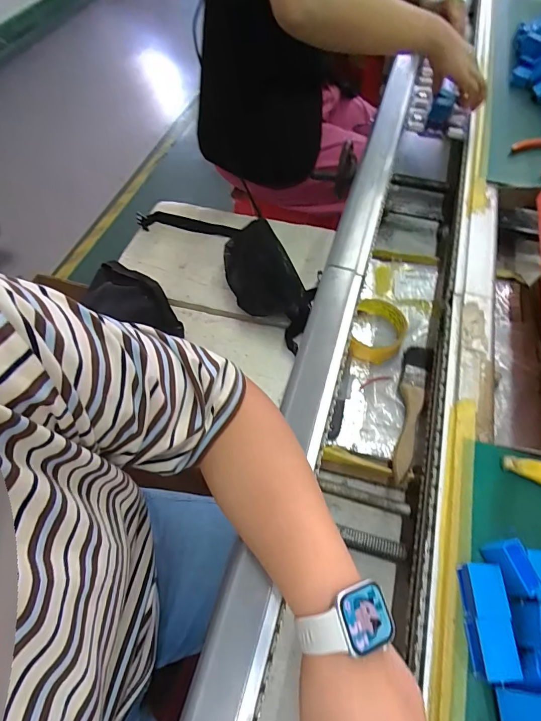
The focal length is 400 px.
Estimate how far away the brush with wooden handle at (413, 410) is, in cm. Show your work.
Opposite edges: (419, 347), (395, 485)
True span: about 17.4 cm
Span in pixels = sqrt((419 - 395)^2 + (485 - 347)^2) = 140 px
Distance = focal length * true span / span in pixels = 400 * 17.4 / 140 = 49.7 cm
